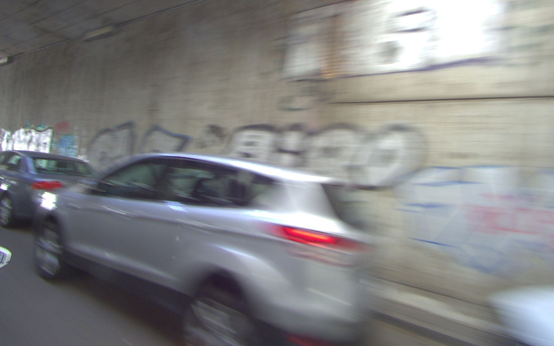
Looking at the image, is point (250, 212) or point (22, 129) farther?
point (22, 129)

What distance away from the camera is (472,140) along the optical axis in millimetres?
3535

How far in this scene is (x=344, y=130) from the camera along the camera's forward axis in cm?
438

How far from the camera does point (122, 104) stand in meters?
7.53

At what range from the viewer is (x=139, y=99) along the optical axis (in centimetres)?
716

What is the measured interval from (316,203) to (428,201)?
247 cm

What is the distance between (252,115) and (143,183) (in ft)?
9.40

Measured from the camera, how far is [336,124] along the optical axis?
14.5 ft

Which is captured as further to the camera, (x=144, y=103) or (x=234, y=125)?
(x=144, y=103)

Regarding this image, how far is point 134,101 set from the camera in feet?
23.9

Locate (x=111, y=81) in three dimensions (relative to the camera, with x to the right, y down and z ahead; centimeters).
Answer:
(-461, -264, 789)

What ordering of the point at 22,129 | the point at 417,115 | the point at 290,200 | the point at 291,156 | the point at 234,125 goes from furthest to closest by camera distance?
1. the point at 22,129
2. the point at 234,125
3. the point at 291,156
4. the point at 417,115
5. the point at 290,200

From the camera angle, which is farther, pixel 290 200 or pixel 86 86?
pixel 86 86

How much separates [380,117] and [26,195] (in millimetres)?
6082

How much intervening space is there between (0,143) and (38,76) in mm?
3834

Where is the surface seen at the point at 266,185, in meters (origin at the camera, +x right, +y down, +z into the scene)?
(-0.10, 0.03, 2.23)

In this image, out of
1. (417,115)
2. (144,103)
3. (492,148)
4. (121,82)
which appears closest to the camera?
(492,148)

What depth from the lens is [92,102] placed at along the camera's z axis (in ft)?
27.3

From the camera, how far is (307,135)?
4.67 m

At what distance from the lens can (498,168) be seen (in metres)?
3.39

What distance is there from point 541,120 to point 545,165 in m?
0.49

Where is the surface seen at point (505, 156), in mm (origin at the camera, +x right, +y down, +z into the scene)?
(2700, -273, 3377)

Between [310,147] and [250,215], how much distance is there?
1542mm
